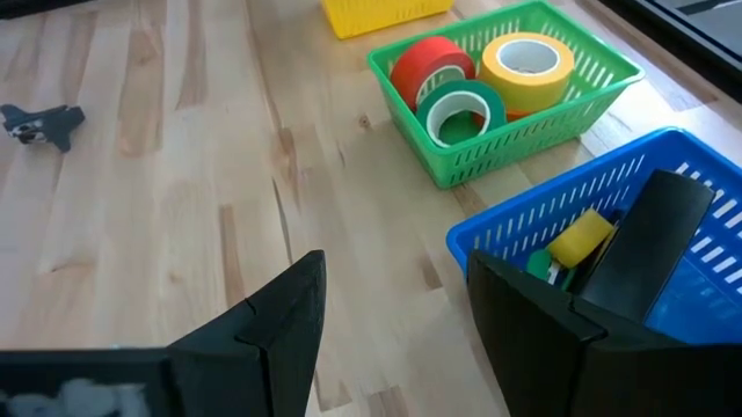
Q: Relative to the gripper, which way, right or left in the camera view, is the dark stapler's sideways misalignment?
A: right
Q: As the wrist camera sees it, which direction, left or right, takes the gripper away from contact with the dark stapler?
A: left
